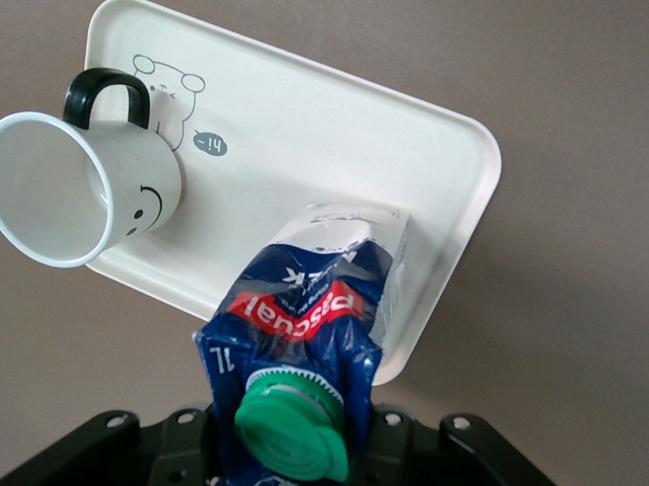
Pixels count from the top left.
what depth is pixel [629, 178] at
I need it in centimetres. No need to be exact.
25 cm or so.
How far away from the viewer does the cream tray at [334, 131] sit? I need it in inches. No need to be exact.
Maybe 11 in.
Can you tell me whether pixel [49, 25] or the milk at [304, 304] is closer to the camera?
It's the milk at [304, 304].
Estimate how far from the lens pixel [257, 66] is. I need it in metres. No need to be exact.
The depth is 0.27 m.
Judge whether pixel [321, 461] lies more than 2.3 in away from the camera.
yes
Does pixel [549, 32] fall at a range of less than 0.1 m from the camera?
no
